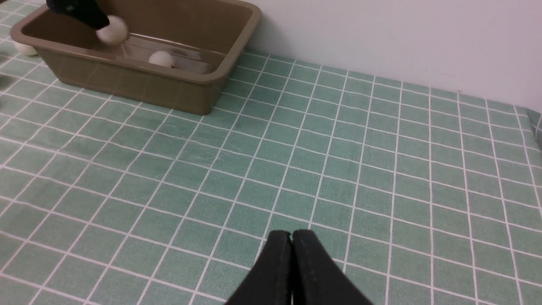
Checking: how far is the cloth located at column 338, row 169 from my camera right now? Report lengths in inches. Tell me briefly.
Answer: That's 20.9 in.
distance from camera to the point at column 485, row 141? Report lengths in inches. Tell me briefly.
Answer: The depth is 23.7 in.
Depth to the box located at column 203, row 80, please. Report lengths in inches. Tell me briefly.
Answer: It's about 19.6 in away.
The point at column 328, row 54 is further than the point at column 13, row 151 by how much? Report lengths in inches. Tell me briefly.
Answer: The point at column 328, row 54 is 7.7 in farther back.
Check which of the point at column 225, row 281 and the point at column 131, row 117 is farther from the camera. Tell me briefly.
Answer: My answer is the point at column 131, row 117.
